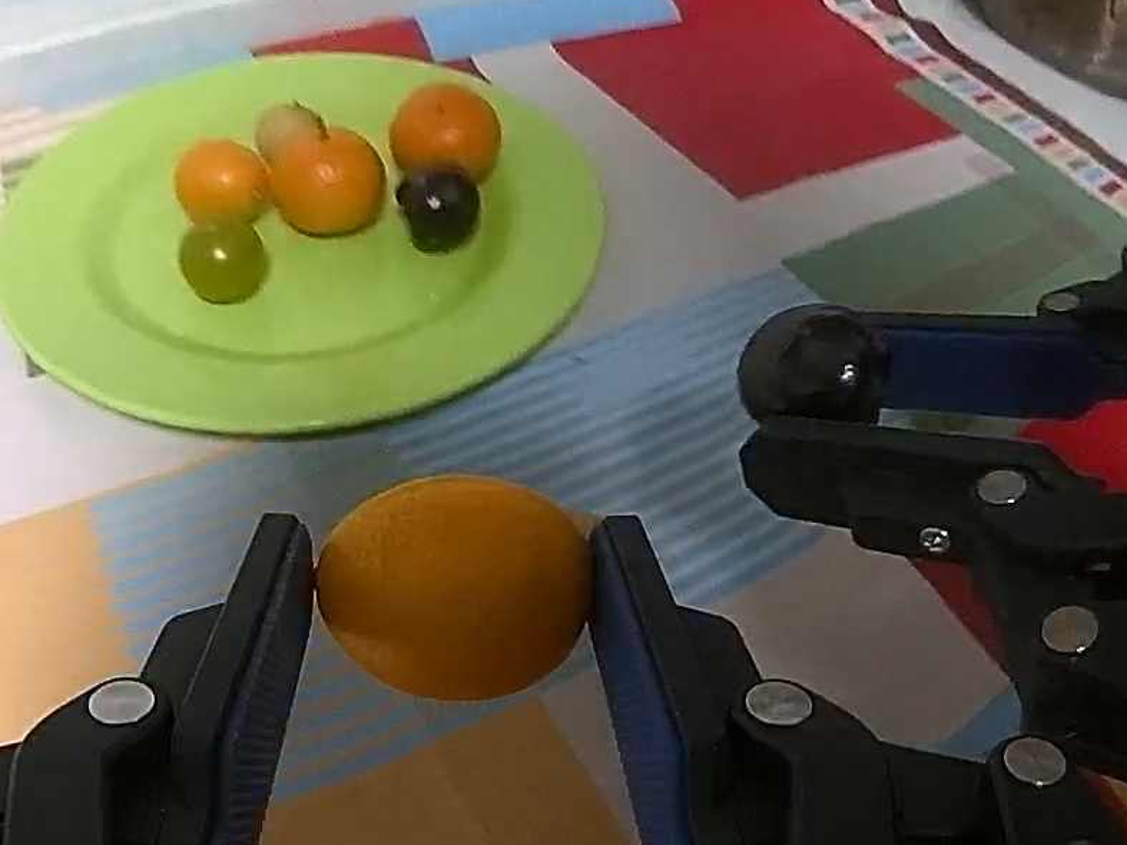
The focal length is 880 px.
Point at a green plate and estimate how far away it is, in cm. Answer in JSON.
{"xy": [517, 290], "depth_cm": 28.0}
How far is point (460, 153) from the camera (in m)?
0.317
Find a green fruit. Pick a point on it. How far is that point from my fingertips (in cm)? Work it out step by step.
Where the fingertips would meet: pixel (447, 544), depth ≈ 13.1 cm
Green fruit: pixel (219, 261), depth ≈ 27.4 cm
Ahead = object depth - fingertip depth = 27.4 - 13.1 = 14.3 cm
Right of the fingertips ≈ -7.3 cm
Down from the fingertips ≈ -5.2 cm
Straight-line distance = sqrt(ahead^2 + right^2 + down^2) = sqrt(14.3^2 + (-7.3)^2 + (-5.2)^2) = 16.9 cm
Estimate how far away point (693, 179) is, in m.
0.359
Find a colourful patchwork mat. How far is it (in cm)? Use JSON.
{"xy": [746, 89], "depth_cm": 42.2}
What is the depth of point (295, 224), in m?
0.306
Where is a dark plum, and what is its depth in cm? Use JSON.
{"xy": [438, 211], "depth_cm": 29.6}
